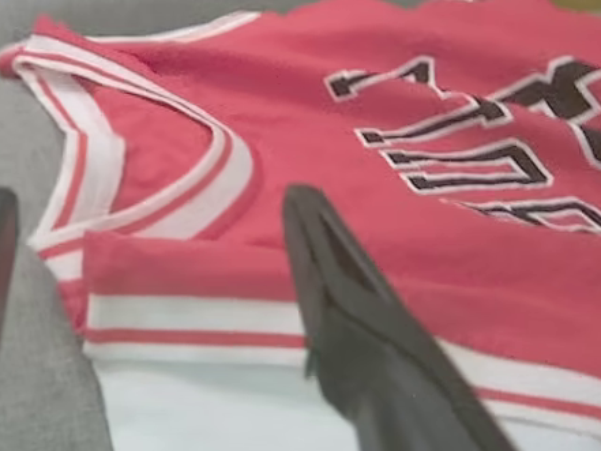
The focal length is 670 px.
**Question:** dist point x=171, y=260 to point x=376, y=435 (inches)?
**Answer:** 4.5 inches

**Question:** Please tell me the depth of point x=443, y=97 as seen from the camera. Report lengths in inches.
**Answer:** 12.0 inches

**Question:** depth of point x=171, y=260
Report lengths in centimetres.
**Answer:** 18.5 centimetres

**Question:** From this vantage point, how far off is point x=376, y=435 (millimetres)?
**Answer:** 81 millimetres

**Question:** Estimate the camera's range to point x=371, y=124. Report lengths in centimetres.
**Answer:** 29.8 centimetres

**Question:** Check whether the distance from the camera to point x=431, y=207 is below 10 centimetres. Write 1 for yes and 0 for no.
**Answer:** 0

